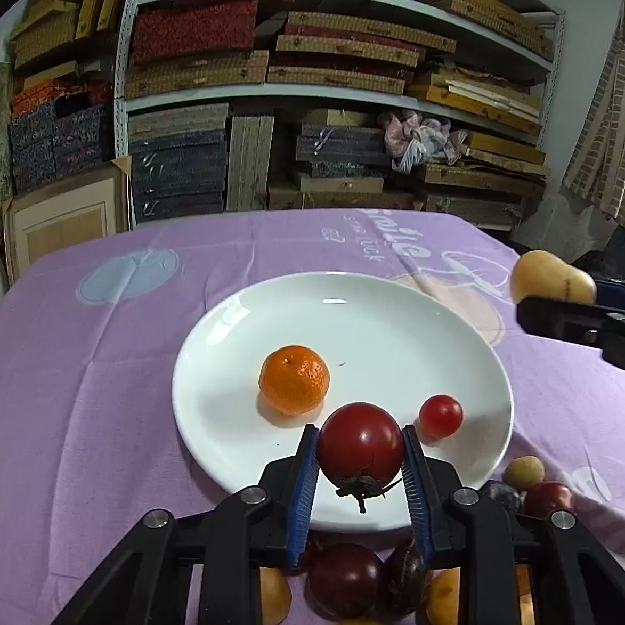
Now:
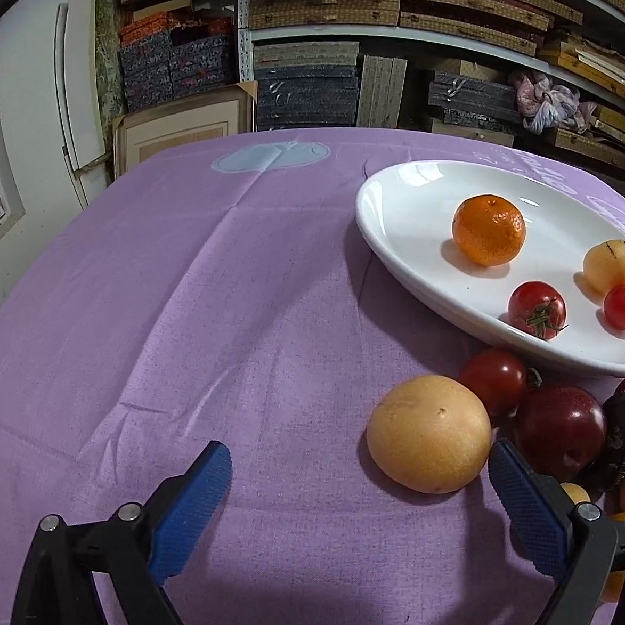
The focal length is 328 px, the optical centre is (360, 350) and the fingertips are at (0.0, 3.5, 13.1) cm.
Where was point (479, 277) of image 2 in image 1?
[290, 428]
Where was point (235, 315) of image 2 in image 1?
[106, 493]
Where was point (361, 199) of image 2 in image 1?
[176, 367]
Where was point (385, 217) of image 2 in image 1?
[197, 382]
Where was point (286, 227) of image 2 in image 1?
[133, 386]
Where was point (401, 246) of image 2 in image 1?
[216, 411]
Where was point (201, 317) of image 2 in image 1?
[83, 495]
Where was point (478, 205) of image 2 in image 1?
[276, 365]
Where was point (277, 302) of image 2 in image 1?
[133, 479]
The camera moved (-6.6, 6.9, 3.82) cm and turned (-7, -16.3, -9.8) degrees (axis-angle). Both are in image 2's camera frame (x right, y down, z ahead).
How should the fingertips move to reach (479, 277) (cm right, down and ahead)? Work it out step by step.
Same point in image 1: (290, 428)
Lens distortion: too large to triangulate
Estimated depth: about 19.6 cm
Right of the camera: about 7.6 cm
Down from the camera: about -4.6 cm
From the fingertips = (right, down, depth) - fingertips = (7.6, -4.6, 19.6) - (0.0, 3.5, 13.1) = (7.6, -8.1, 6.5) cm
Between the fingers? no
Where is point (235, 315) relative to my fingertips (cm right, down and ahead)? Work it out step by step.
Same point in image 1: (106, 493)
Lens distortion: too large to triangulate
Estimated depth: about 17.5 cm
Right of the camera: about -7.1 cm
Down from the camera: about -1.9 cm
From the fingertips = (right, down, depth) - fingertips = (-7.1, -1.9, 17.5) - (0.0, 3.5, 13.1) = (-7.1, -5.4, 4.4) cm
Between the fingers? no
